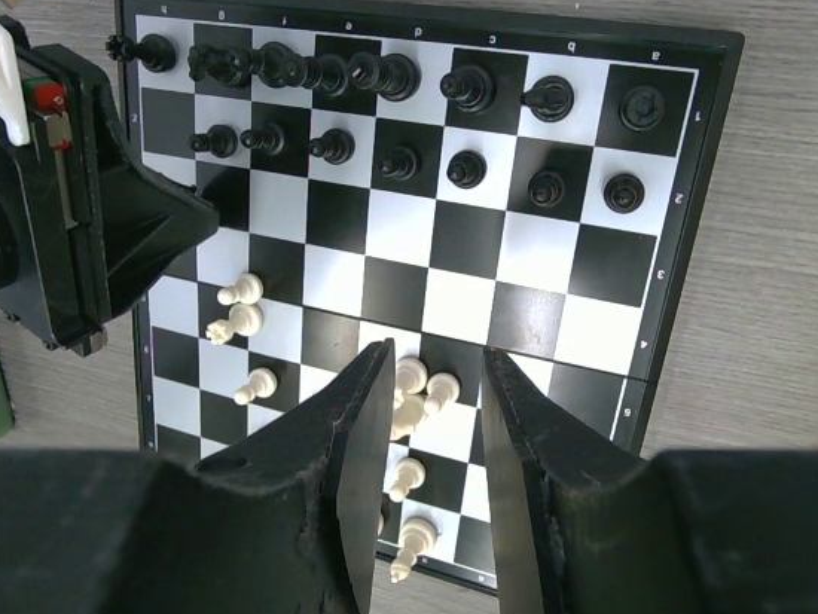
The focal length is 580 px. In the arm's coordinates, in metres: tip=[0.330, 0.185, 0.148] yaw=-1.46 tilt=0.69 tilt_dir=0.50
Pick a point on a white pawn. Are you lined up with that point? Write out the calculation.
White pawn: pixel (418, 535)
Where the gripper would land, going straight down: (518, 272)
Gap right in the image ≈ -0.046 m
Gap up in the image ≈ -0.143 m
Image right, in the arm's axes = (cos(yaw), sin(yaw)) = (cos(-1.46), sin(-1.46)) = (0.111, -0.994)
Image up, in the arm's axes = (-sin(yaw), cos(yaw)) = (0.994, 0.111)
Move = gap right * image right + gap up * image up = -0.046 * (0.111, -0.994) + (-0.143) * (0.994, 0.111) = (-0.147, 0.030) m
Goal = tip + move = (0.330, 0.185) + (-0.147, 0.030) = (0.183, 0.215) m
Distance to move = sqrt((-0.147)^2 + 0.030^2) = 0.150 m
Lined up (within 0.02 m)? 0.150 >= 0.02, so no
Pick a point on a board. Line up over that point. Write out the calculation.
Board: pixel (440, 268)
Where the gripper would land, going straight down: (518, 272)
Gap right in the image ≈ -0.035 m
Gap up in the image ≈ -0.001 m
Image right, in the arm's axes = (cos(yaw), sin(yaw)) = (cos(-1.46), sin(-1.46)) = (0.111, -0.994)
Image up, in the arm's axes = (-sin(yaw), cos(yaw)) = (0.994, 0.111)
Move = gap right * image right + gap up * image up = -0.035 * (0.111, -0.994) + (-0.001) * (0.994, 0.111) = (-0.005, 0.035) m
Goal = tip + move = (0.330, 0.185) + (-0.005, 0.035) = (0.325, 0.220) m
Distance to move = sqrt((-0.005)^2 + 0.035^2) = 0.035 m
Lined up before moving (within 0.02 m)? 0.035 >= 0.02, so no
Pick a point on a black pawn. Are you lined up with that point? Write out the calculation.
Black pawn: pixel (467, 165)
Where the gripper would land, going straight down: (518, 272)
Gap right in the image ≈ -0.021 m
Gap up in the image ≈ 0.046 m
Image right, in the arm's axes = (cos(yaw), sin(yaw)) = (cos(-1.46), sin(-1.46)) = (0.111, -0.994)
Image up, in the arm's axes = (-sin(yaw), cos(yaw)) = (0.994, 0.111)
Move = gap right * image right + gap up * image up = -0.021 * (0.111, -0.994) + 0.046 * (0.994, 0.111) = (0.043, 0.026) m
Goal = tip + move = (0.330, 0.185) + (0.043, 0.026) = (0.373, 0.211) m
Distance to move = sqrt(0.043^2 + 0.026^2) = 0.050 m
Lined up (within 0.02 m)? 0.050 >= 0.02, so no
